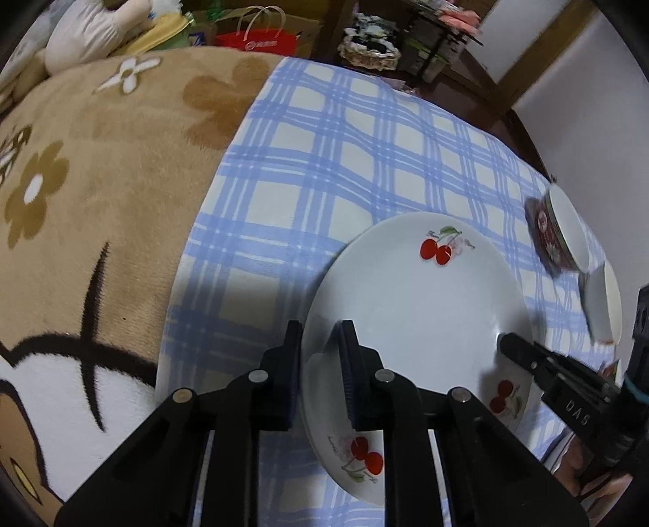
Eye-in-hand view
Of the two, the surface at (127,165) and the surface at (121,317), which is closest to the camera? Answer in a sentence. The surface at (121,317) is closer to the camera.
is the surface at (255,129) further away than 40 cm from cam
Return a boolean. False
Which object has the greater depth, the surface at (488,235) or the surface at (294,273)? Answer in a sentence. The more distant is the surface at (488,235).
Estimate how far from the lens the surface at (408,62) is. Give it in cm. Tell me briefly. 93.9 cm or so.
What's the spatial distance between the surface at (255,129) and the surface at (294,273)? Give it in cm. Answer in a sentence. I get 11.2 cm.
